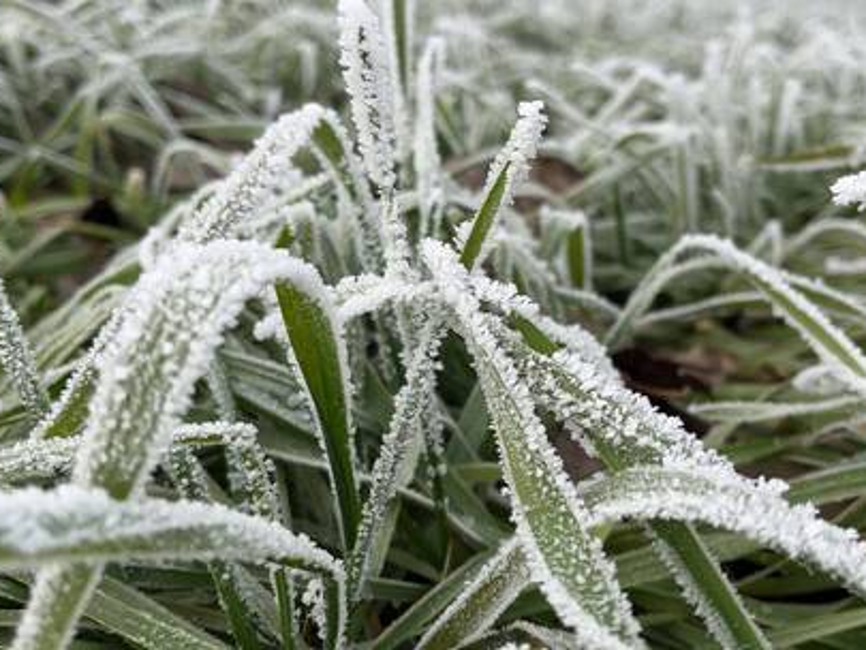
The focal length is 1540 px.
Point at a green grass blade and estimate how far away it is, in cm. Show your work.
Position in the image: (326, 394)
Edges: (298, 287), (353, 546)
Apparent span = sqrt((353 - 298)^2 + (546 - 287)^2) = 265 px
True span ≈ 4.1 cm
Depth = focal length * true span / apparent span = 1540 * 4.1 / 265 = 23.8 cm
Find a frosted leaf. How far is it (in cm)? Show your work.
Position in the image: (398, 445)
Edges: (351, 595), (439, 319)
Apparent span = sqrt((439 - 351)^2 + (595 - 319)^2) = 290 px
True span ≈ 4.7 cm
Depth = focal length * true span / apparent span = 1540 * 4.7 / 290 = 25.0 cm
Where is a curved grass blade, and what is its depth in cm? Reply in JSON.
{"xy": [849, 364], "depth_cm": 27.7}
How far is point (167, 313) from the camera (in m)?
0.204
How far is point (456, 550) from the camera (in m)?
0.284
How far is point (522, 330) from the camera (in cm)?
25.3
